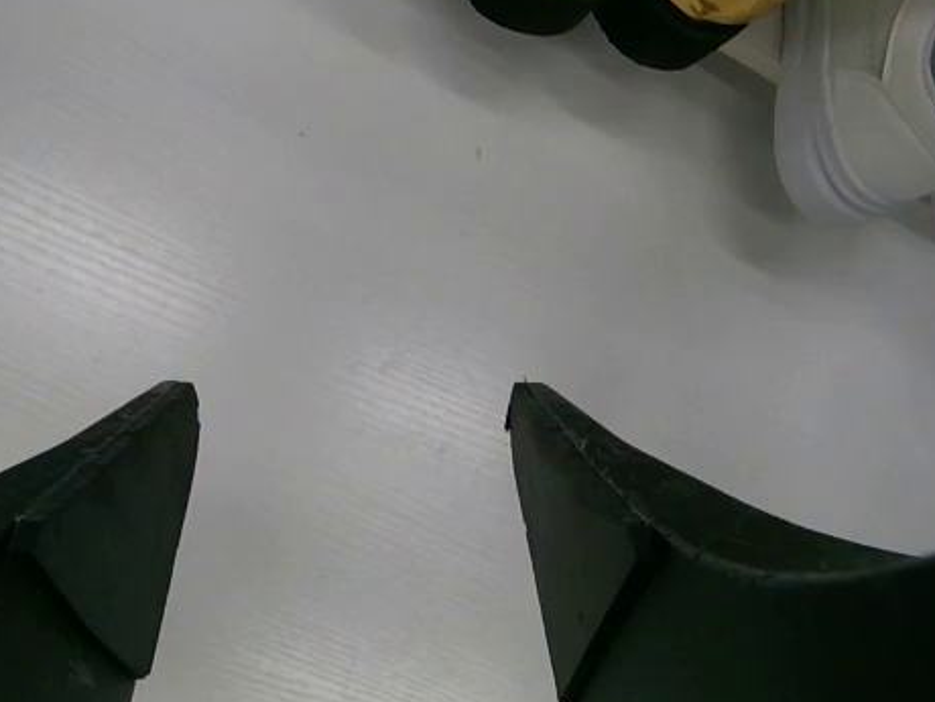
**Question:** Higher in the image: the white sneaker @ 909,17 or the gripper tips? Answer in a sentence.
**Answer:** In the image, the white sneaker @ 909,17 appears higher than the gripper tips.

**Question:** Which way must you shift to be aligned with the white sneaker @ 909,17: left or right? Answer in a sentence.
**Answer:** With respect to the fingers, the white sneaker @ 909,17 is located on the right.

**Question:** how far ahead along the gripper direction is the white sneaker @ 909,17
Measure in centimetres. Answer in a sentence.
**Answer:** In the gripper's forward direction, the gap from the tips to the white sneaker @ 909,17 measures 22.5 centimetres.

